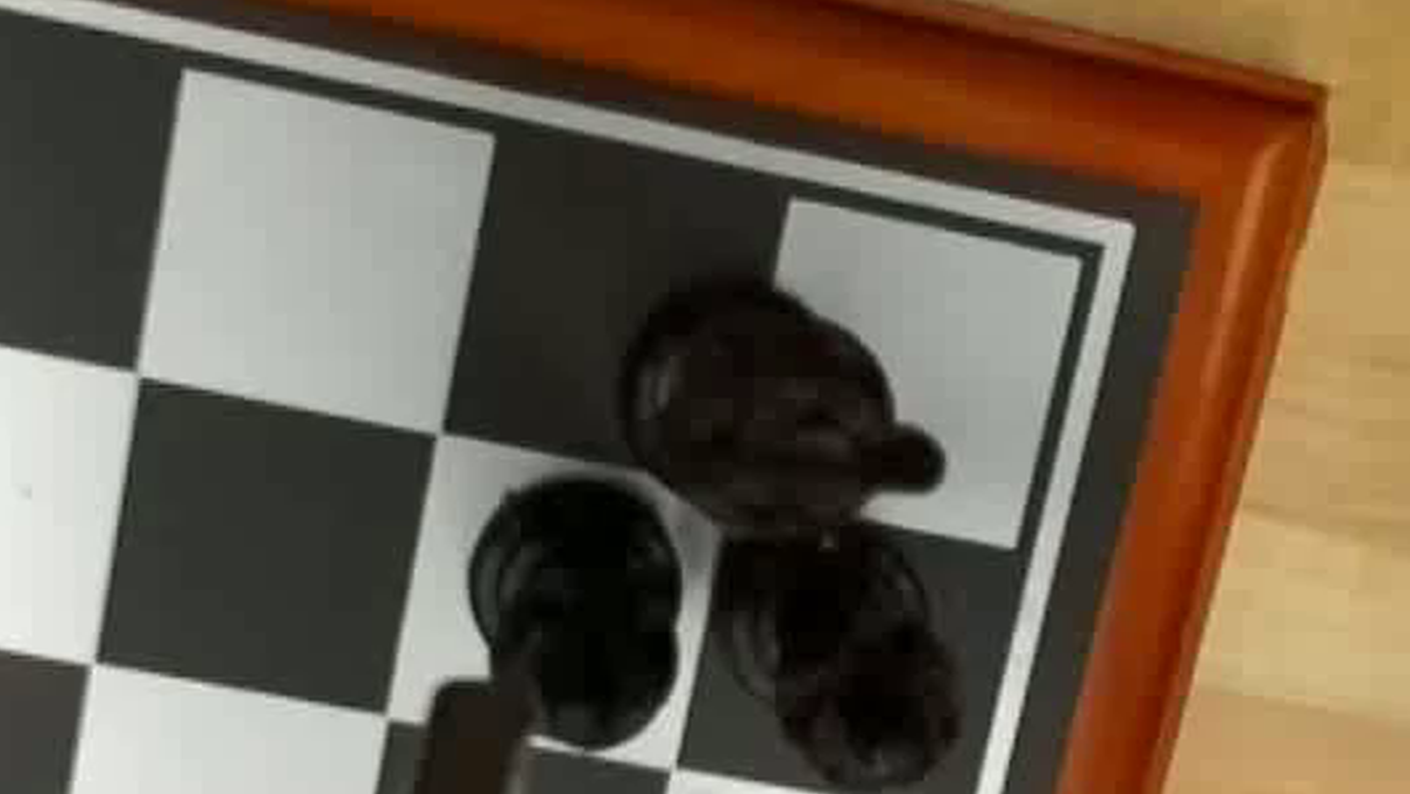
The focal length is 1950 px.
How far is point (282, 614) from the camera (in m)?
0.260
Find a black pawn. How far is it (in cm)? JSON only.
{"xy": [766, 431], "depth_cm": 20.6}
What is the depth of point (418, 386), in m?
0.256
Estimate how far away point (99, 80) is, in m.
0.246
